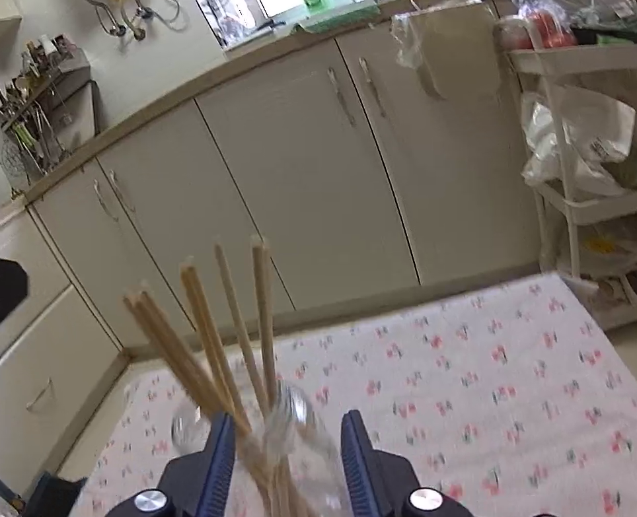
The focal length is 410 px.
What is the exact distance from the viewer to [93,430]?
3.746 ft

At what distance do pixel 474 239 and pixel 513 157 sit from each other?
0.788 ft

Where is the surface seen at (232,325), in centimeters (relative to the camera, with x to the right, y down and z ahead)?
(-28.1, 21.7, 129.4)

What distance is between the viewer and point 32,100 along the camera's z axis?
4.386 ft

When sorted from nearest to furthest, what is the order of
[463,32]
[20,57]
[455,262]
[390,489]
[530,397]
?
[390,489] < [530,397] < [463,32] < [455,262] < [20,57]

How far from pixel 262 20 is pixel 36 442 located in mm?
1672

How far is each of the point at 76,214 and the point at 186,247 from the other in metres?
0.410

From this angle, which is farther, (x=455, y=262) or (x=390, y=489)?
(x=455, y=262)

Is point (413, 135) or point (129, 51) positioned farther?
point (129, 51)

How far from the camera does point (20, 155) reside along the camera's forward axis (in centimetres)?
147.6

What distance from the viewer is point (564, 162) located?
625 mm

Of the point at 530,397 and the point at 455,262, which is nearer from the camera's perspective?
the point at 530,397

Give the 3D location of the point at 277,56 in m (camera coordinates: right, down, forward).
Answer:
(-0.086, -0.473, 0.859)

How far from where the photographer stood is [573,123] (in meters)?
0.602

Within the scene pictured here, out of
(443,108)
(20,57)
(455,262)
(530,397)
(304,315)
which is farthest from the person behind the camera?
(20,57)

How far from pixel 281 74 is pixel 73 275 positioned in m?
1.013

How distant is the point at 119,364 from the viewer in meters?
1.400

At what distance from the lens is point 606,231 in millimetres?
727

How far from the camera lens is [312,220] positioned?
41.63 inches

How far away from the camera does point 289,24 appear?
131.3 cm

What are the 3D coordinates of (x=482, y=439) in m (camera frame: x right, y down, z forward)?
(0.116, 0.120, 0.246)

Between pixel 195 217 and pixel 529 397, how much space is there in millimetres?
1005

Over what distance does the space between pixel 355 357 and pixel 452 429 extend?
5.21 inches
